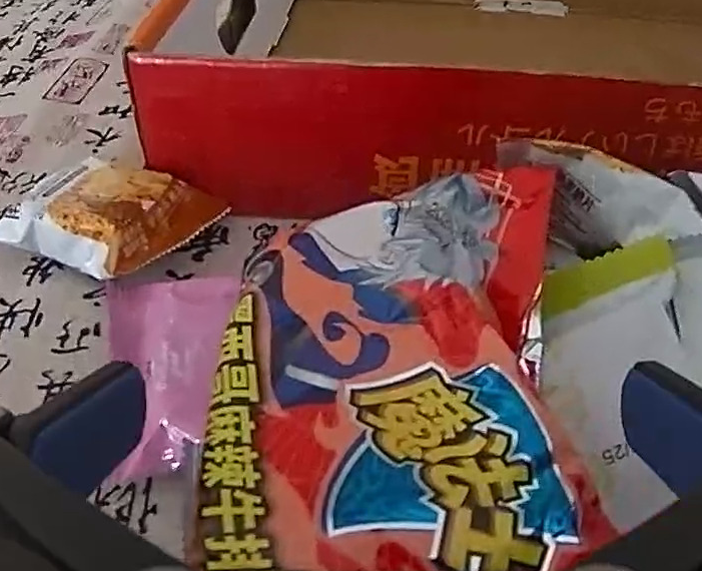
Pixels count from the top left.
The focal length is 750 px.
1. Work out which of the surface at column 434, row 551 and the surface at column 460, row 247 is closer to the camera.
The surface at column 434, row 551, I think.
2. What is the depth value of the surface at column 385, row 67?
It's 23.0 cm away.
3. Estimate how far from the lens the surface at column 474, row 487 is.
I'd estimate 13.4 cm.
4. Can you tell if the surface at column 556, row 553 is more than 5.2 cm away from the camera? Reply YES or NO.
YES
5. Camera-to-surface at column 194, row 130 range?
Maybe 25.7 cm.
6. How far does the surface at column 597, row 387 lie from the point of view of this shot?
It's about 17.3 cm away.
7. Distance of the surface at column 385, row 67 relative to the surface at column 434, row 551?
Estimated: 15.6 cm.
